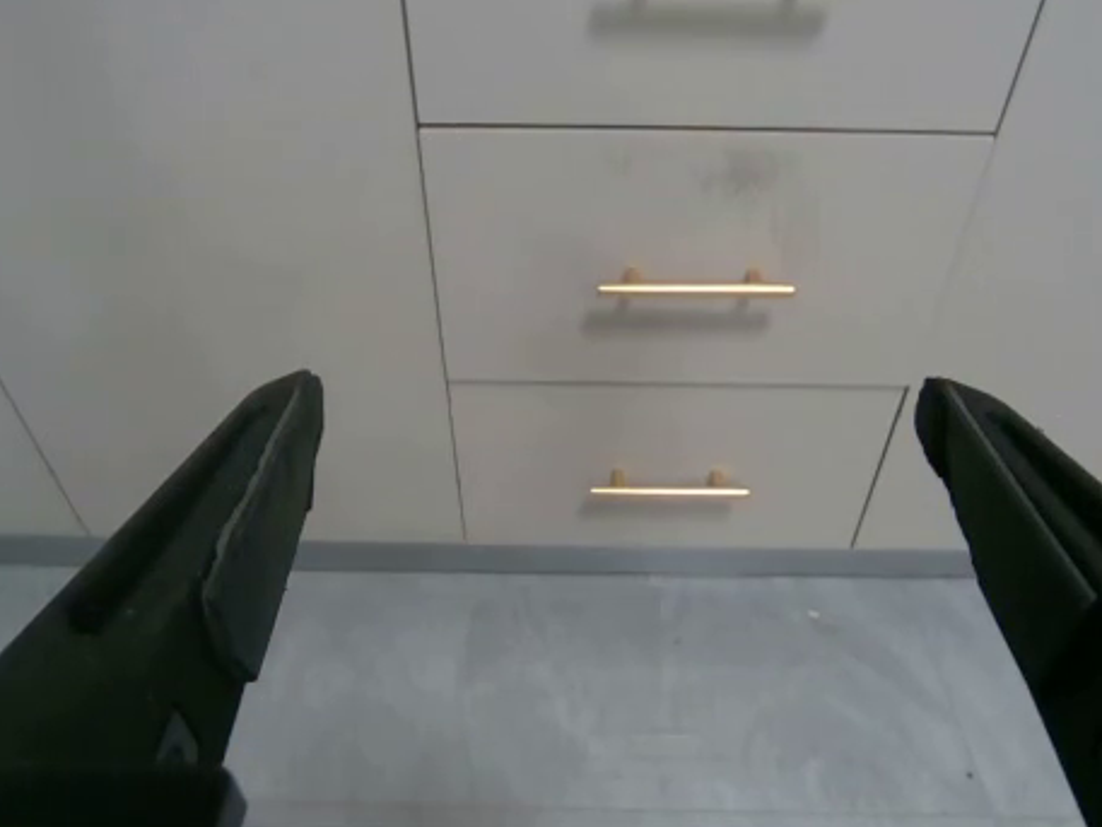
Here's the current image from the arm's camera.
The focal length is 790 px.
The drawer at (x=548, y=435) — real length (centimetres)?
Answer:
39.7 centimetres
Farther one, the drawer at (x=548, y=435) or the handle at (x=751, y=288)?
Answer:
the drawer
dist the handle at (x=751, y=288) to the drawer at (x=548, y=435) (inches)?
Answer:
9.1 inches
